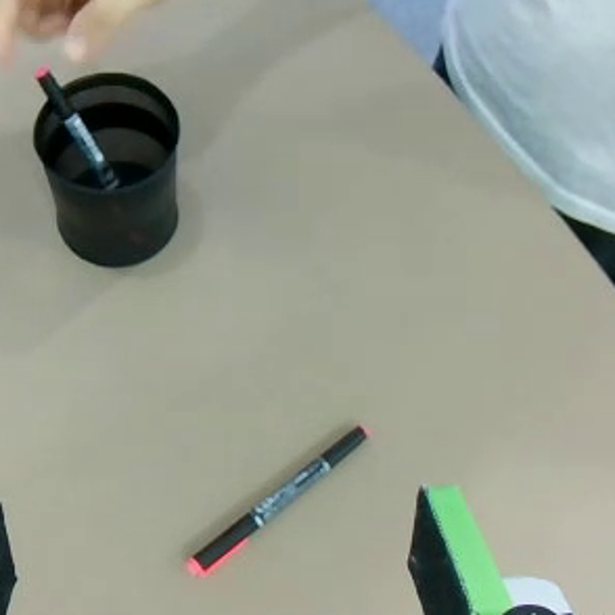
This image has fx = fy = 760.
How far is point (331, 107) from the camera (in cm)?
54.8
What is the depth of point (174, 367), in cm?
46.8
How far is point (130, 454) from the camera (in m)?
0.446
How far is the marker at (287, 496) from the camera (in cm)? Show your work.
Actual span ≈ 13.6 cm
Edge pixels: (191, 574), (369, 431)
Span in pixels = √((369 − 191)² + (574 − 431)²) = 228 px
Distance from the camera = focal length × actual span ÷ span in pixels = 760 × 13.6 ÷ 228 = 45.3 cm
